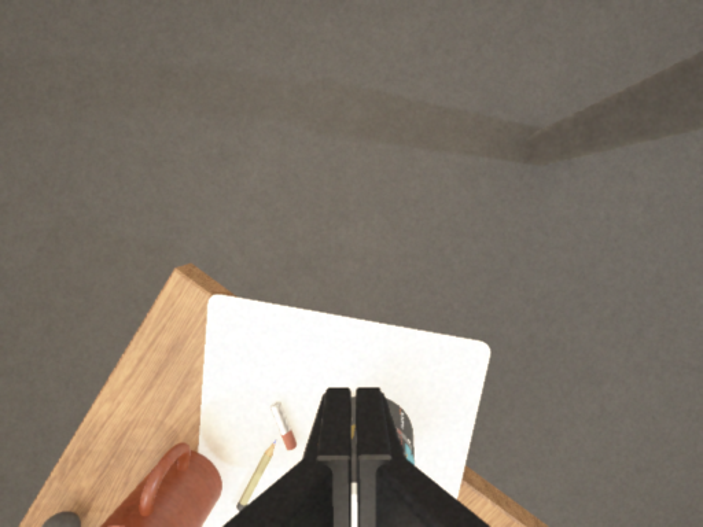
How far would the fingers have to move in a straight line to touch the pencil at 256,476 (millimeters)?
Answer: Measured at the fingertips, my distance to the pencil at 256,476 is 311 millimeters.
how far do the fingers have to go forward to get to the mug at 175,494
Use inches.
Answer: The approach-axis offset between the TCP and the mug at 175,494 is 7.6 inches.
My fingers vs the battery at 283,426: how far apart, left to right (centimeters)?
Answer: The lateral offset of the battery at 283,426 from the gripper fingertips is 6.1 centimeters to the left.
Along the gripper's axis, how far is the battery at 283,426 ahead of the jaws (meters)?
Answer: Measured along the approach axis, the fingertips are short of the battery at 283,426 by 0.219 meters.
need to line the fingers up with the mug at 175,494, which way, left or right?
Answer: With the gripper as reference, the mug at 175,494 sits to the left.
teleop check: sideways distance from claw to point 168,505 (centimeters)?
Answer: I need to move sideways to line up with point 168,505, and the move is 14.9 centimeters to the left.
